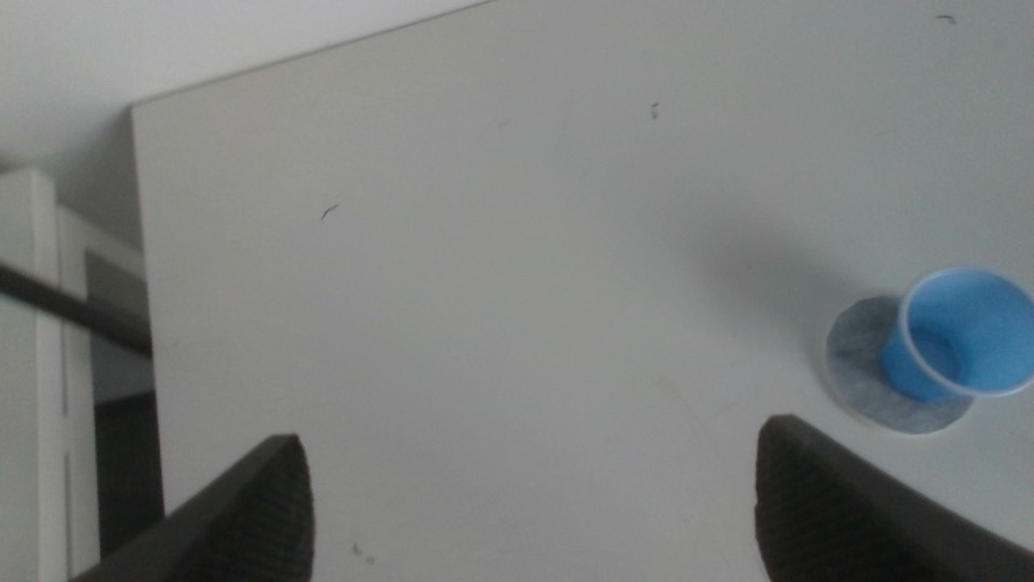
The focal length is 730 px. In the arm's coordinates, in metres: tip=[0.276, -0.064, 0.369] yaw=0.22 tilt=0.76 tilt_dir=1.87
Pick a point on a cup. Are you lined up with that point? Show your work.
Cup: pixel (957, 354)
Spot straight below the gripper: (581, 562)
Offset right in the image: about 0.223 m
Offset up in the image: about 0.105 m
Image right, in the arm's axes = (cos(yaw), sin(yaw)) = (cos(0.22), sin(0.22)) = (0.976, 0.218)
Image up, in the arm's axes = (-sin(yaw), cos(yaw)) = (-0.218, 0.976)
Move = offset right * image right + offset up * image up = 0.223 * (0.976, 0.218) + 0.105 * (-0.218, 0.976) = (0.195, 0.151) m
Target = tip + move = (0.276, -0.064) + (0.195, 0.151) = (0.471, 0.087) m
Length of the move = sqrt(0.195^2 + 0.151^2) = 0.247 m
Lined up (within 0.02 m)? 0.247 >= 0.02, so no
